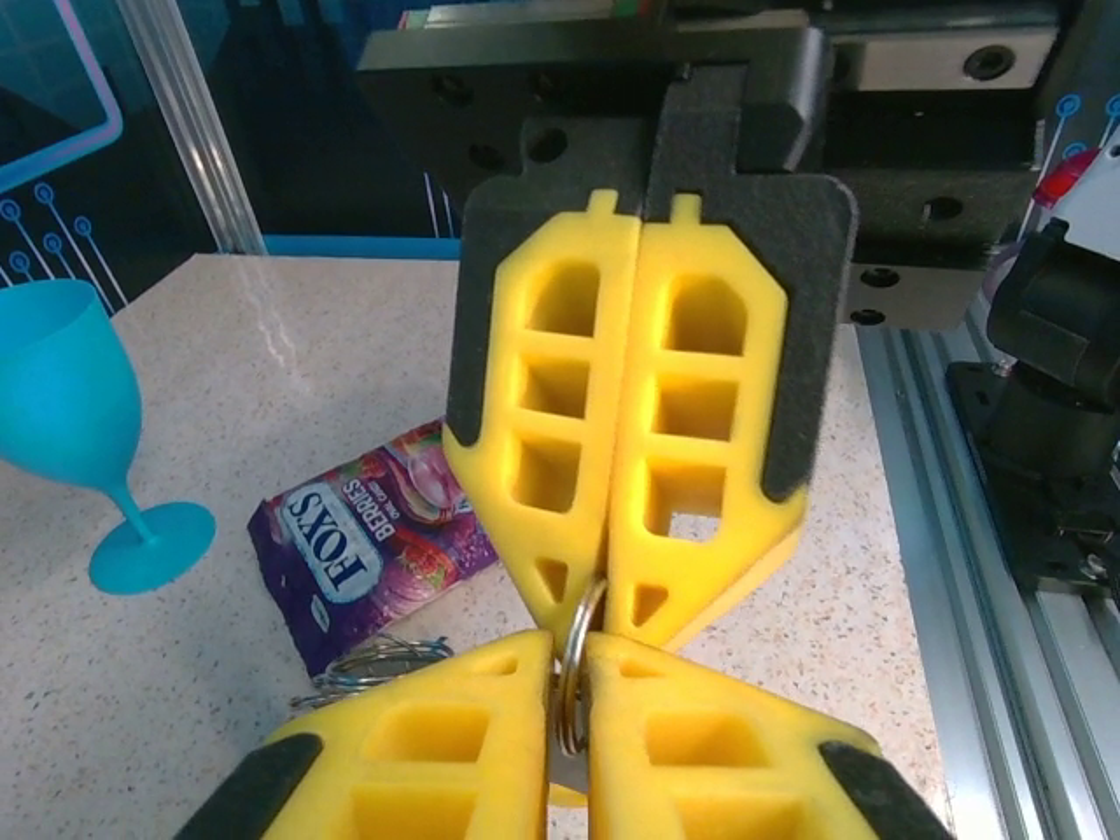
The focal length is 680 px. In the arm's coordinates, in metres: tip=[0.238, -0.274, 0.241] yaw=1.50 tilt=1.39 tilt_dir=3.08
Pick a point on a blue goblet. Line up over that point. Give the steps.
Blue goblet: at (77, 403)
Going straight down, the gripper lands: below the image
Offset right in the image ≈ -0.247 m
Offset up in the image ≈ 0.209 m
Image right, in the arm's axes = (cos(yaw), sin(yaw)) = (cos(1.50), sin(1.50)) = (0.071, 0.997)
Image up, in the arm's axes = (-sin(yaw), cos(yaw)) = (-0.997, 0.071)
Move = offset right · image right + offset up · image up = -0.247 · (0.071, 0.997) + 0.209 · (-0.997, 0.071) = (-0.226, -0.231) m
Goal = tip + move = (0.238, -0.274) + (-0.226, -0.231) = (0.012, -0.505) m
Distance to move = √((-0.226)² + (-0.231)²) = 0.323 m
Already lined up (within 0.02 m)? 0.323 ≥ 0.02, so no
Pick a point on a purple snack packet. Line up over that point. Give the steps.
Purple snack packet: at (368, 543)
Going straight down, the gripper lands: below the image
Offset right in the image ≈ -0.130 m
Offset up in the image ≈ 0.206 m
Image right, in the arm's axes = (cos(yaw), sin(yaw)) = (cos(1.50), sin(1.50)) = (0.071, 0.997)
Image up, in the arm's axes = (-sin(yaw), cos(yaw)) = (-0.997, 0.071)
Move = offset right · image right + offset up · image up = -0.130 · (0.071, 0.997) + 0.206 · (-0.997, 0.071) = (-0.215, -0.115) m
Goal = tip + move = (0.238, -0.274) + (-0.215, -0.115) = (0.023, -0.389) m
Distance to move = √((-0.215)² + (-0.115)²) = 0.244 m
Already lined up (within 0.02 m)? 0.244 ≥ 0.02, so no
